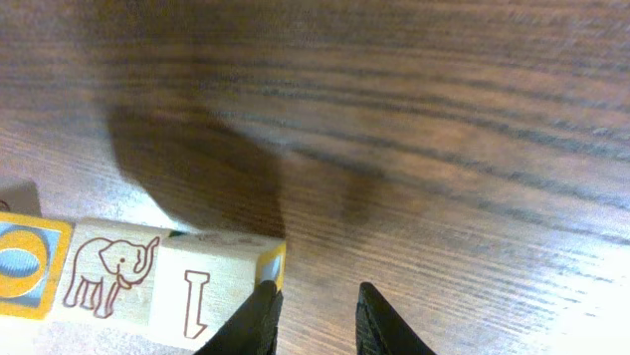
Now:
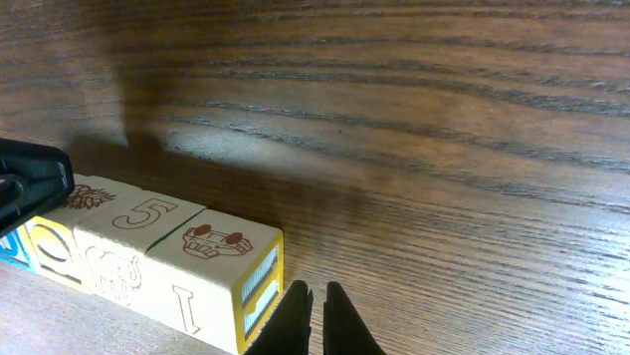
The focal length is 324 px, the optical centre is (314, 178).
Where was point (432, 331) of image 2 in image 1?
[436, 343]
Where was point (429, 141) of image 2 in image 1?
[450, 167]
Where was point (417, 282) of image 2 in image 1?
[427, 295]
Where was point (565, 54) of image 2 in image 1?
[573, 104]
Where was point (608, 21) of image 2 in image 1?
[609, 81]
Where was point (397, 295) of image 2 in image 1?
[407, 307]
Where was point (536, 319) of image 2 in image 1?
[534, 335]
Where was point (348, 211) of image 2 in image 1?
[369, 226]
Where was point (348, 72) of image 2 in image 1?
[384, 101]
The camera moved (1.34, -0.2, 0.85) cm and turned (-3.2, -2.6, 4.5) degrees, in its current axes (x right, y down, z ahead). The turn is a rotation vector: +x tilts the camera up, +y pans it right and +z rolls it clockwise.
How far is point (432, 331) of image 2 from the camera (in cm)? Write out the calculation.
Same point in image 1: (436, 343)
Lens distortion: small
Corrected for the turn = (436, 343) rotated by (3.2, 2.6, -4.5) degrees = (462, 313)
Disparity in x = 462 − 432 = 30 px
Pixels from centre = 462 − 314 = 148 px
Depth = (focal length × move right − pixels from centre × move ahead) ÷ disparity = (324 × 1.34 − 148 × 0.85) ÷ 30 = (434.16 − 125.8) ÷ 30 = 308.36 ÷ 30 = 10.3 cm
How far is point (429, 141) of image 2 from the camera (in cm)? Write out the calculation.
Same point in image 1: (450, 167)
Lens distortion: small
Corrected for the turn = (450, 167) rotated by (3.2, 2.6, -4.5) degrees = (466, 137)
Disparity in x = 466 − 429 = 37 px
Pixels from centre = 466 − 314 = 152 px
Depth = (focal length × move right − pixels from centre × move ahead) ÷ disparity = (324 × 1.34 − 152 × 0.85) ÷ 37 = (434.16 − 129.2) ÷ 37 = 304.96 ÷ 37 = 8.2 cm
